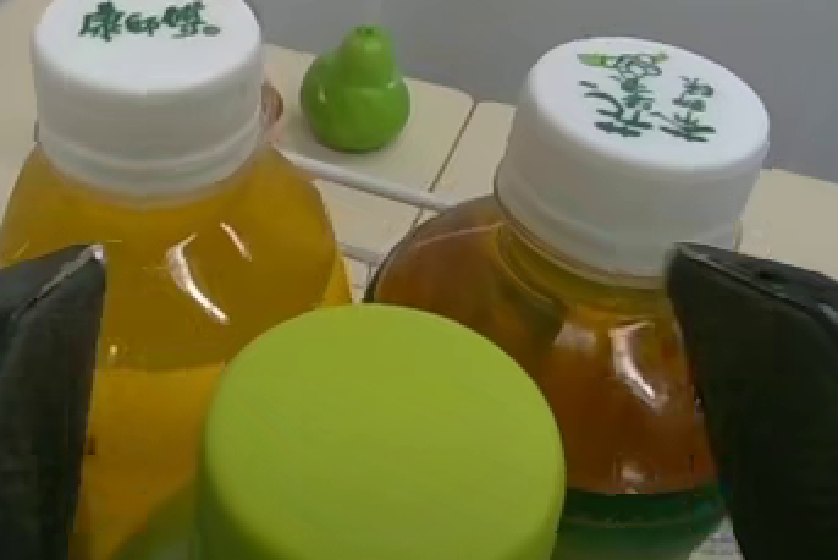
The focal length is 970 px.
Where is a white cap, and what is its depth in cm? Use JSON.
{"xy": [636, 138], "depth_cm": 11.6}
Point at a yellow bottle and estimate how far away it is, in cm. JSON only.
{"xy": [152, 167], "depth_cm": 12.9}
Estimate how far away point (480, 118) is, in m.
0.674
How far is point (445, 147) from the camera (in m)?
0.641
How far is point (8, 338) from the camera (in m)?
0.075
